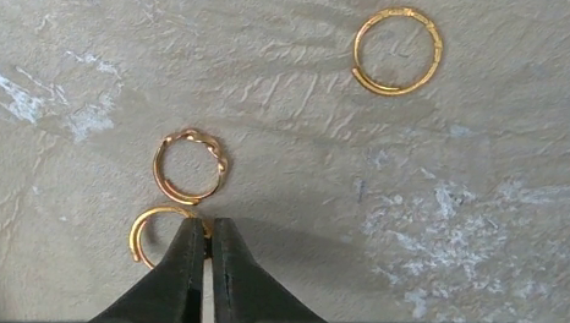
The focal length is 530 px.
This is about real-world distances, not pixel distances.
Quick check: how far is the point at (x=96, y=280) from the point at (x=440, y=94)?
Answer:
About 113 mm.
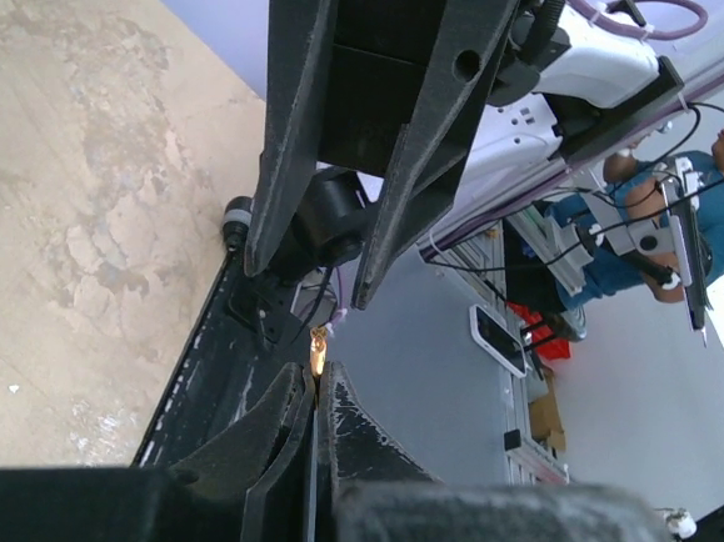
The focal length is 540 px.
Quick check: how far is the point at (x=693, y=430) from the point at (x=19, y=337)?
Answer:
About 2729 mm.
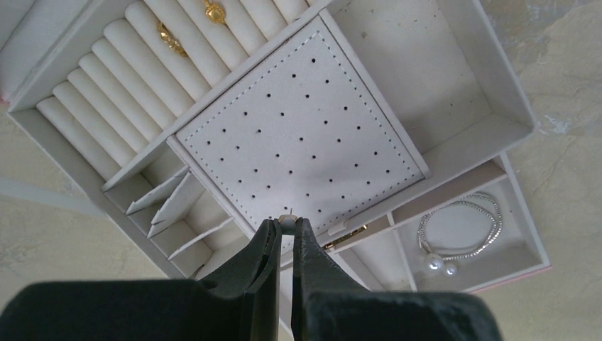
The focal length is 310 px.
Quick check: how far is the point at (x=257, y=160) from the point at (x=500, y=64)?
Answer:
About 125 mm.
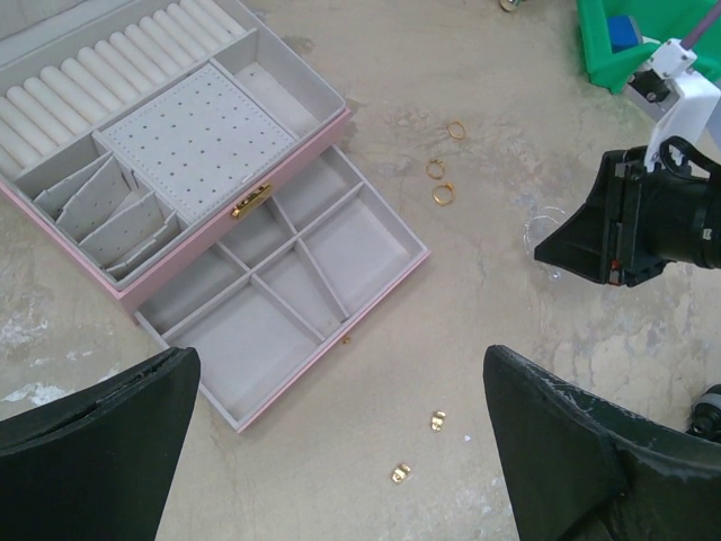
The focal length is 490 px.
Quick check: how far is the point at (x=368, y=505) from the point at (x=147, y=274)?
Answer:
About 241 mm.
